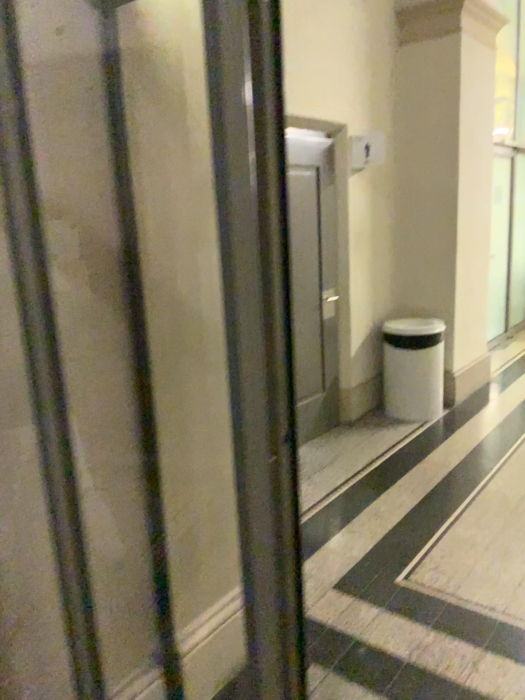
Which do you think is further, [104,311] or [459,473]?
[459,473]

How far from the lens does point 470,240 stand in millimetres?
4891

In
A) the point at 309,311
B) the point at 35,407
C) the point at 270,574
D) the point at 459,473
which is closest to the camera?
the point at 35,407

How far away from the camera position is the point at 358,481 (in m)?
3.53

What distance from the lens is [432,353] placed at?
4.35m

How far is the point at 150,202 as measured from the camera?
167 cm

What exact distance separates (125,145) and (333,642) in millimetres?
1898

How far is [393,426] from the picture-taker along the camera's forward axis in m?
4.43

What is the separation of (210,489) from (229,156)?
3.99ft

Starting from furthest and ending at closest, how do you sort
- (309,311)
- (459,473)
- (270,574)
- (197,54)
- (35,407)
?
(309,311) → (459,473) → (197,54) → (270,574) → (35,407)

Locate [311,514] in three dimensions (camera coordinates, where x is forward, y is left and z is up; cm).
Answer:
(315, -27, -93)

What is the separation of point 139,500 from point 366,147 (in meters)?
3.40

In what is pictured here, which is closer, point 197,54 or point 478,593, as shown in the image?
point 197,54

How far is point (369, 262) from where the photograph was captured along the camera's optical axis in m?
4.52

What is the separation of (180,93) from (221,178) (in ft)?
2.46

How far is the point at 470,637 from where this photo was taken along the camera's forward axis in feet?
7.15

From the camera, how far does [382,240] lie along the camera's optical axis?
4.70m

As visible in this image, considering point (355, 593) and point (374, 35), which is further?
point (374, 35)

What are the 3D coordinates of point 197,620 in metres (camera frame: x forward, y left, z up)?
(1.95, 0.22, -0.94)

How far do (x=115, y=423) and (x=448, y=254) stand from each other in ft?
11.8

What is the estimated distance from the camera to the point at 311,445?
4152 mm

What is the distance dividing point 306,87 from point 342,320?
1.59 meters

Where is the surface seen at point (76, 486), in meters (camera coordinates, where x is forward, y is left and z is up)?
(1.36, 0.43, -0.34)
